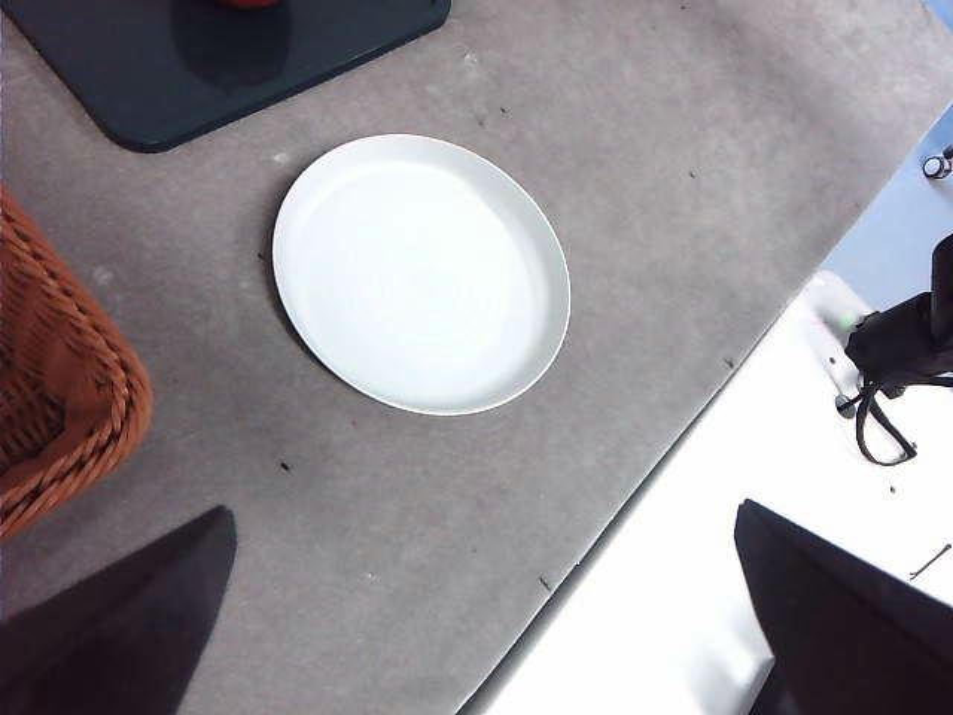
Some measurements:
Operator: With the gripper opened to 80 mm, will the plate fit between the fingers? (yes/no)
Robot: no
Operator: Estimate how far from the lens the tray is.
Robot: approx. 393 mm
